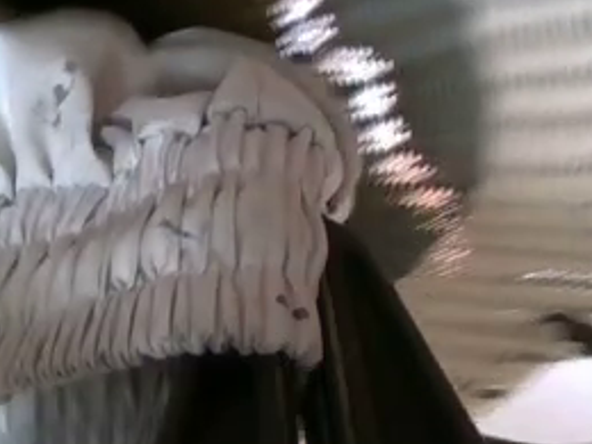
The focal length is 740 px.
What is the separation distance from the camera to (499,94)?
1.993ft

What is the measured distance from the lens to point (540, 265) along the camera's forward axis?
19.46 inches

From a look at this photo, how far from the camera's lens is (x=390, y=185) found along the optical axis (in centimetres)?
64.3

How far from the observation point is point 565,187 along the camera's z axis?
0.559 meters

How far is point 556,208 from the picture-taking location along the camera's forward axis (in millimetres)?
547

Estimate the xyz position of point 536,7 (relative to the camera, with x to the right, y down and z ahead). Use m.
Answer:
(0.171, -0.152, 0.553)

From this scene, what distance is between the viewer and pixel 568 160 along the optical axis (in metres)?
0.575

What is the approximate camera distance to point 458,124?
0.630 m

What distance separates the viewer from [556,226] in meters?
0.529

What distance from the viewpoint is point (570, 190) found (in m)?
0.556
